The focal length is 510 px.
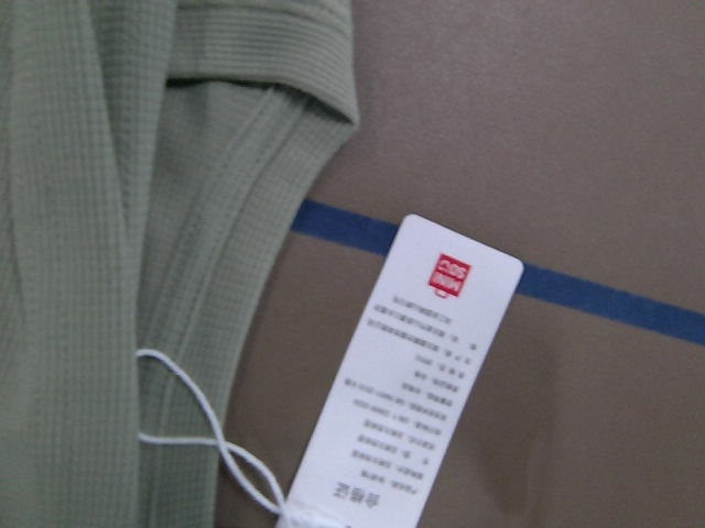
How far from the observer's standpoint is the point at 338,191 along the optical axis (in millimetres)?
146

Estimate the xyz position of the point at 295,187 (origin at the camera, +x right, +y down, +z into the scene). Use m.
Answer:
(-0.016, -0.021, 0.141)

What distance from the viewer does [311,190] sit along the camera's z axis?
0.14m

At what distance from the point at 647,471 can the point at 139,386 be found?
16.0 cm

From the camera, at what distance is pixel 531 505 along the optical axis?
15.9cm

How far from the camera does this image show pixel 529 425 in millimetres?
158

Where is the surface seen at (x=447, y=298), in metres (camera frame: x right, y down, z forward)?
(0.028, 0.011, 0.152)

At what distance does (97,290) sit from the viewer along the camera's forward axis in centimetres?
13.1

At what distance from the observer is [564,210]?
15.8 centimetres

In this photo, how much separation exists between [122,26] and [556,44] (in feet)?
0.41

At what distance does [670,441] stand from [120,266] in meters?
0.18

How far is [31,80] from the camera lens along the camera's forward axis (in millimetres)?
125

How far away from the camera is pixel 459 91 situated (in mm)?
151

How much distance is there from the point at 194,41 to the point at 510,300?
0.380 ft

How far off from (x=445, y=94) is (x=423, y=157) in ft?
0.07

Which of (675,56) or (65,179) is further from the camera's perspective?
(675,56)

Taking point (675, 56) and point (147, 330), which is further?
point (675, 56)

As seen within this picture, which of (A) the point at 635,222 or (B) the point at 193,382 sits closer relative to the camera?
(B) the point at 193,382

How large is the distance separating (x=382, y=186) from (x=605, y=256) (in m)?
0.07

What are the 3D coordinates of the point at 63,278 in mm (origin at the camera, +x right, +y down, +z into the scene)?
(-73, 4, 128)

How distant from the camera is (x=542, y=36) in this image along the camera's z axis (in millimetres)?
155
